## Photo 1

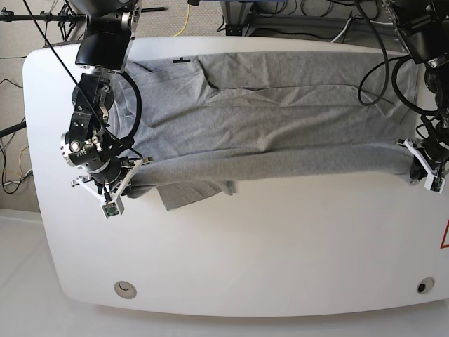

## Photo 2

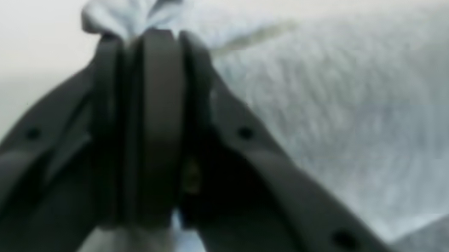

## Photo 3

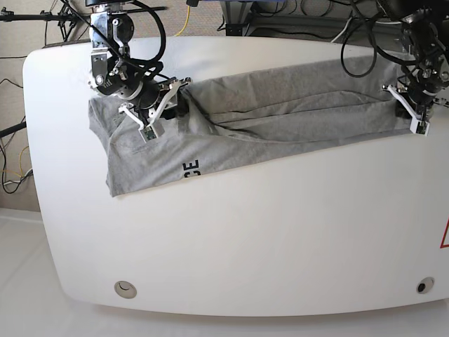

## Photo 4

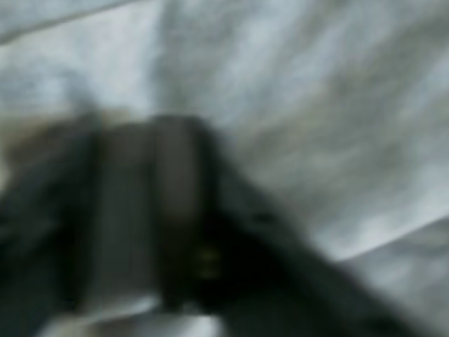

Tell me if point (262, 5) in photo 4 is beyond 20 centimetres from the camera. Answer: No.
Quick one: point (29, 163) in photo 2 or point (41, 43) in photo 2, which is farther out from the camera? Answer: Point (41, 43) in photo 2.
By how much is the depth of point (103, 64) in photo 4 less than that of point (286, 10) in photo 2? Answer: 8.7 centimetres.
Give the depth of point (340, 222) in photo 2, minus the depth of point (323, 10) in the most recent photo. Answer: -6.0 centimetres.
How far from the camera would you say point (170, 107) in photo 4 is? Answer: Approx. 11.9 centimetres.
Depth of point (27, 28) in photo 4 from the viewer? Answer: Approx. 12.0 centimetres.
